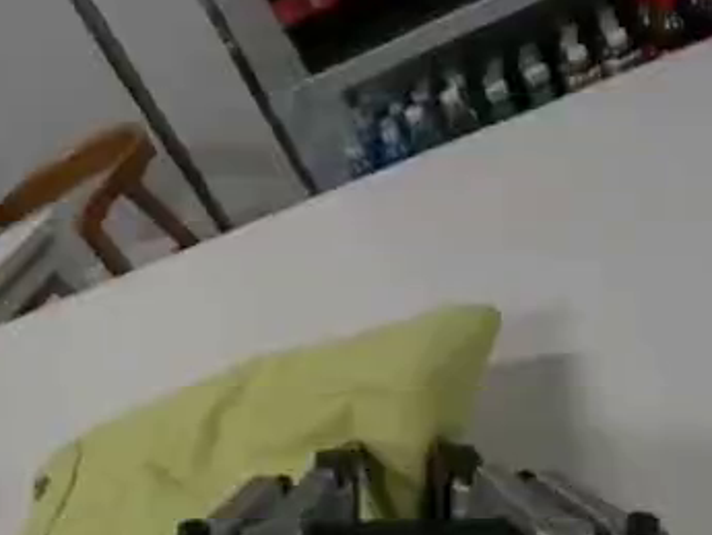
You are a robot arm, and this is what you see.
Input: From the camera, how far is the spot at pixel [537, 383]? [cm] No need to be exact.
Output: Close to 28 cm.
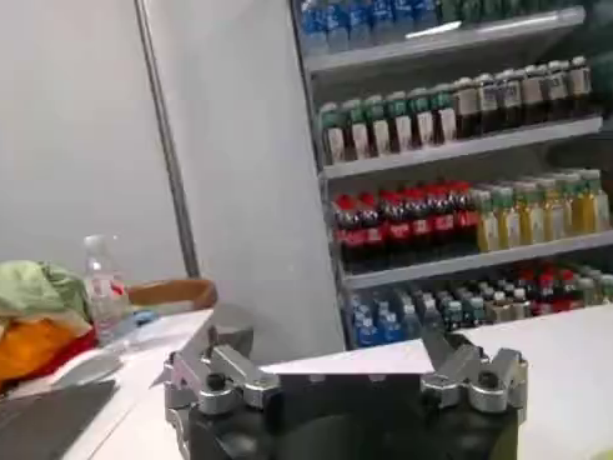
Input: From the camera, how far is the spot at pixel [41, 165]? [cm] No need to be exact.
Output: Close to 190 cm.
